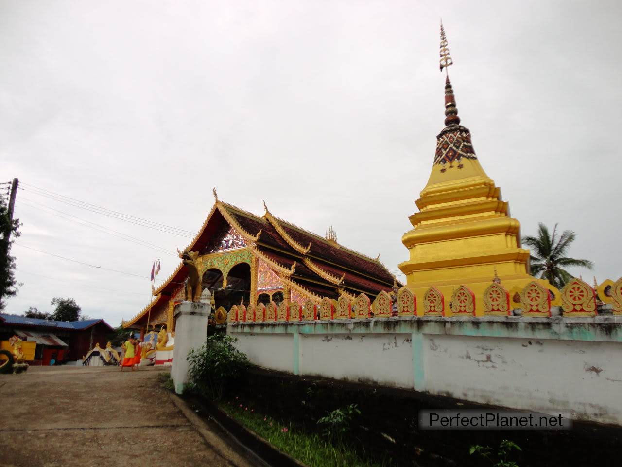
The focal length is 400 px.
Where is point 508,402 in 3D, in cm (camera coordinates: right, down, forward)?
(172, 147, 351)

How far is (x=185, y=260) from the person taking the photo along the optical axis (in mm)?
8117

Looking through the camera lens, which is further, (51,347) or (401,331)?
(51,347)

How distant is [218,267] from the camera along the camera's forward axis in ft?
47.0

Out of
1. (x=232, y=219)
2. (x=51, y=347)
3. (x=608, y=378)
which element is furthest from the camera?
(x=51, y=347)

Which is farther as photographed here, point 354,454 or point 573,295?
point 354,454

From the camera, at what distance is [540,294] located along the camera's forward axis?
3.43 m

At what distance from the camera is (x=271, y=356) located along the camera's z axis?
6.23 meters

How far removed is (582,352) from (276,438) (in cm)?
316

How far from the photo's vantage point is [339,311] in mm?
5133

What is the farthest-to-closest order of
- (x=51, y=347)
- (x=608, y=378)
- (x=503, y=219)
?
1. (x=51, y=347)
2. (x=503, y=219)
3. (x=608, y=378)

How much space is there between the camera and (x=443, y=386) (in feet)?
12.8

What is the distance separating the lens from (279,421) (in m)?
5.08

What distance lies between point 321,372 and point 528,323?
2.67 metres

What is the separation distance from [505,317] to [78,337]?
29114 mm

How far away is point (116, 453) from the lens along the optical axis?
4.20m

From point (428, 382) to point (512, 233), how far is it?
3.12m

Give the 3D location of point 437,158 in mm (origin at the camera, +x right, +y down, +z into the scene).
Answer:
(2390, -1414, 7637)

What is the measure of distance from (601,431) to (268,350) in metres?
4.47

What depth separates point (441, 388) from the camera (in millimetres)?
3930

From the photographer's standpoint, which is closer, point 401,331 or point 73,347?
point 401,331

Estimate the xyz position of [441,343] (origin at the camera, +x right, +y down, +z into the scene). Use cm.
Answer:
(130, 109, 400)

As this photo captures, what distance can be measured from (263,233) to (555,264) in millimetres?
16027
